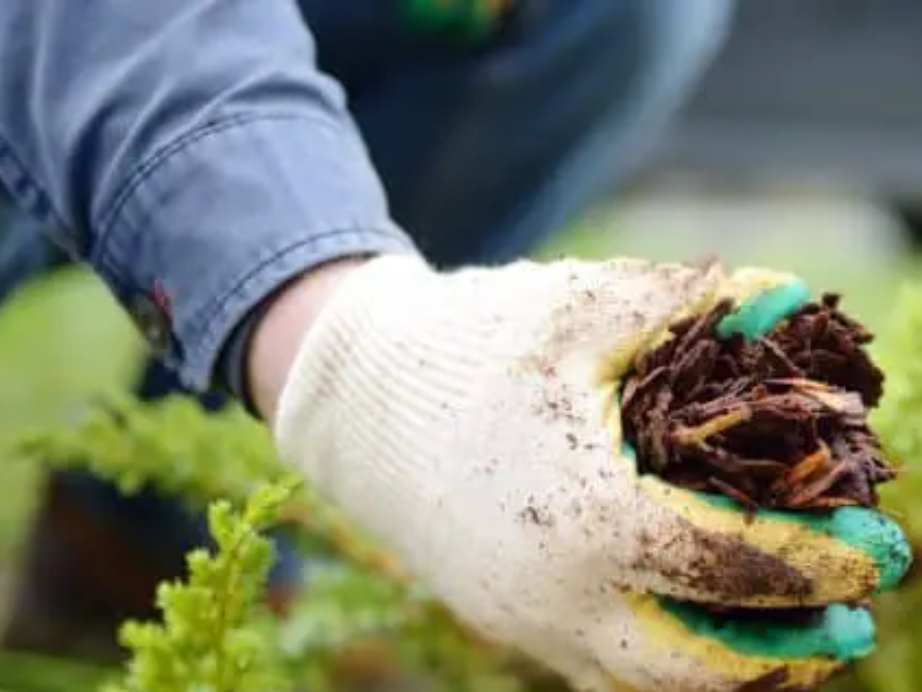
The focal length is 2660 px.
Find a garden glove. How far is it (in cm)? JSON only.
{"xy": [566, 485], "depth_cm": 69.0}
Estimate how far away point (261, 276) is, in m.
0.732
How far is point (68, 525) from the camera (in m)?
1.126
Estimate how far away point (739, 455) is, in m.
0.681
